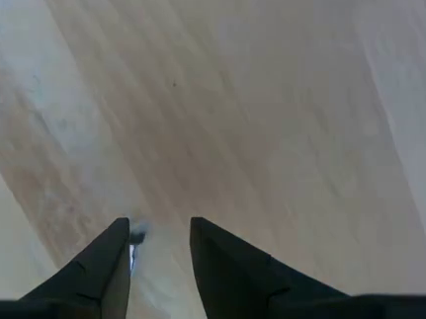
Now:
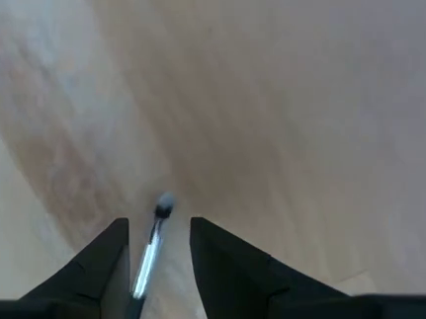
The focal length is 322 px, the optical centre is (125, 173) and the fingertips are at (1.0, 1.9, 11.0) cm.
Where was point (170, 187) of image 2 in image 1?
[144, 211]
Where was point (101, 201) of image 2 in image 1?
[83, 227]
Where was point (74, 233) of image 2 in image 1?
[60, 254]
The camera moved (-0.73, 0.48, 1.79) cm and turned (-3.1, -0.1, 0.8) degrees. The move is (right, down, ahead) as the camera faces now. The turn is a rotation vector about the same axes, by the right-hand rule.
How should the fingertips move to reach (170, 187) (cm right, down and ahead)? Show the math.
In image 1: (144, 211)
Lens distortion: small
Corrected for the turn = (144, 211) rotated by (3.1, 0.1, -0.8) degrees = (145, 193)
Disparity in x = 145 - 170 = -25 px
Pixels from centre = 145 - 125 = 20 px
Depth = (focal length · move right - pixels from centre · move ahead) / disparity = (322 · (-0.73) - 20 · 1.79) / (-25) = (-235.06 - 35.8) / (-25) = -270.86 / (-25) = 10.8 cm
Right of the camera = (x - centre x) · depth / focal length = (170 - 125) · 10.8 / 322 = 1.5 cm
Down from the camera = (y - centre y) · depth / focal length = (187 - 173) · 10.8 / 322 = 0.5 cm
Offset = (right, down, depth) - fingertips = (1.5, 0.5, 10.8) - (1.0, 1.9, 11.0) = (0.5, -1.4, -0.2) cm
Would the fingertips close on that exact spot? maybe
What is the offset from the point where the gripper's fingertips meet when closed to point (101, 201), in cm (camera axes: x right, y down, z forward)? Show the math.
In image 1: (83, 227)
Lens distortion: small
Corrected for the turn = (83, 227) rotated by (3.1, 0.1, -0.8) degrees = (85, 210)
Disparity in x = 85 - 101 = -16 px
Pixels from centre = 85 - 125 = -40 px
Depth = (focal length · move right - pixels from centre · move ahead) / disparity = (322 · (-0.73) - (-40) · 1.79) / (-16) = (-235.06 - (-71.6)) / (-16) = -163.46 / (-16) = 10.2 cm
Right of the camera = (x - centre x) · depth / focal length = (101 - 125) · 10.2 / 322 = -0.8 cm
Down from the camera = (y - centre y) · depth / focal length = (201 - 173) · 10.2 / 322 = 0.9 cm
Offset = (right, down, depth) - fingertips = (-0.8, 0.9, 10.2) - (1.0, 1.9, 11.0) = (-1.8, -1.0, -0.8) cm
Would the fingertips close on that exact spot? maybe
